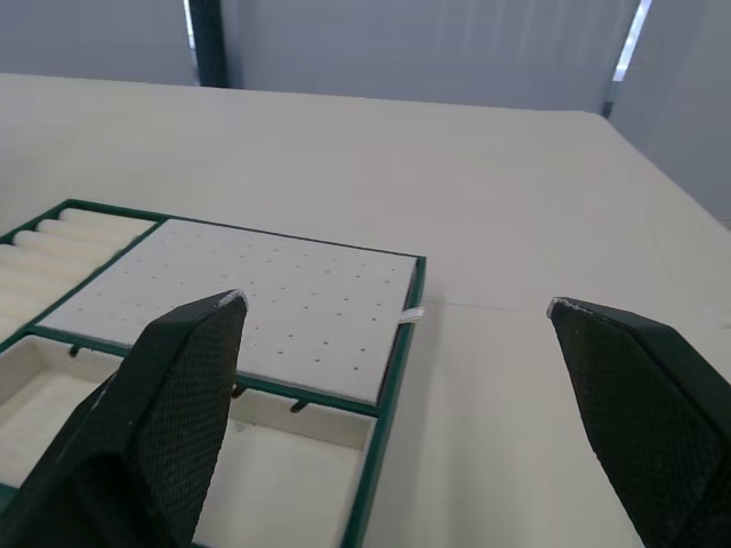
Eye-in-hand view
Please identify which of pixel (403, 486) and pixel (200, 288) is nearest the camera. -> Pixel (403, 486)
Which one is more in the foreground, pixel (671, 361) or pixel (22, 446)? -> Pixel (671, 361)
Find out if pixel (152, 307) is farther than 0.32 meters from the camera -> No
Give the depth of pixel (144, 299) relative to the camera. Answer in m. -> 0.184 meters
Tell me how far it is between pixel (200, 288) and pixel (152, 307). Answer in m. -> 0.021 meters
Where along the depth axis is pixel (318, 497), counting from the camera (m)? -> 0.141 meters
Please compute the straight-line distance between pixel (671, 361) and pixel (318, 497). Answer in m. -> 0.111 meters
